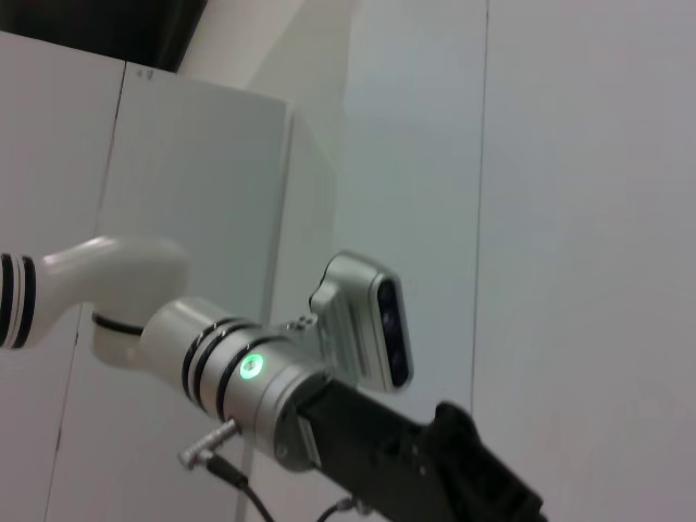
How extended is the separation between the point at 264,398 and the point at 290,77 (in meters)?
1.132

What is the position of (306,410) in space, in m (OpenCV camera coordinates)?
(-0.023, 0.068, 0.304)

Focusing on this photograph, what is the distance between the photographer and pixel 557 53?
58.1 cm

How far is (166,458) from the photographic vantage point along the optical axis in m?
1.173

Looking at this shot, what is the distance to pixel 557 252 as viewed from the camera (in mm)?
549

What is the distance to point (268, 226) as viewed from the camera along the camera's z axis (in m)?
1.292

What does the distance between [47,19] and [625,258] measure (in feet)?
15.361

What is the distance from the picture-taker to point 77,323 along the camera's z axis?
1169 mm

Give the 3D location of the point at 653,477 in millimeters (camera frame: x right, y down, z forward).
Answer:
(195, 141, 435)

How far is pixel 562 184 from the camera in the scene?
1.822 ft

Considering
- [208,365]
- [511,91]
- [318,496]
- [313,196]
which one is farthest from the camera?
[313,196]

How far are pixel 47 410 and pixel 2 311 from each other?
0.881 m

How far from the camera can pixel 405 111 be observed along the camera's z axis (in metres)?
0.834

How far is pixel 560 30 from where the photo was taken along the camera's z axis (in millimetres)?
579

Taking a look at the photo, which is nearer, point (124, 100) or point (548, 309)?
point (548, 309)

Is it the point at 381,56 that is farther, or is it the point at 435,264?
the point at 381,56

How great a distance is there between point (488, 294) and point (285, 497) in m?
0.560

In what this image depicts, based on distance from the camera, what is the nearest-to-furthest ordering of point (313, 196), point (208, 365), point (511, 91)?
point (208, 365)
point (511, 91)
point (313, 196)

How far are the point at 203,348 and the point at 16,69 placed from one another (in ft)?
3.682

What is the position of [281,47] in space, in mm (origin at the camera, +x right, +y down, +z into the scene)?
(-161, -470, 1436)

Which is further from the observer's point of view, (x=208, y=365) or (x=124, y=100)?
(x=124, y=100)

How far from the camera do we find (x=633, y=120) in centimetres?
49.6

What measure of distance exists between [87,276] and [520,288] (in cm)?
36.4
